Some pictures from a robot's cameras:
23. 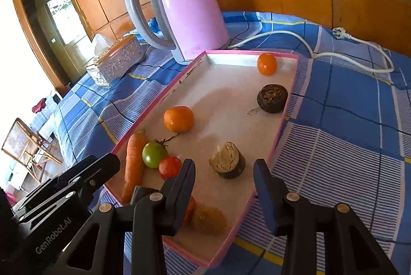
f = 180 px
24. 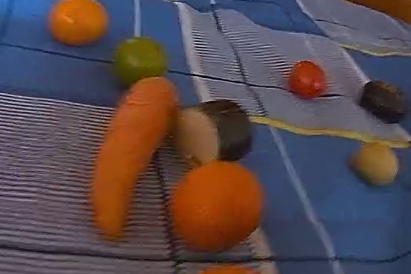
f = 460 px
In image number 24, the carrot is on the left.
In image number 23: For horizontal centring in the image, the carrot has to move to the right.
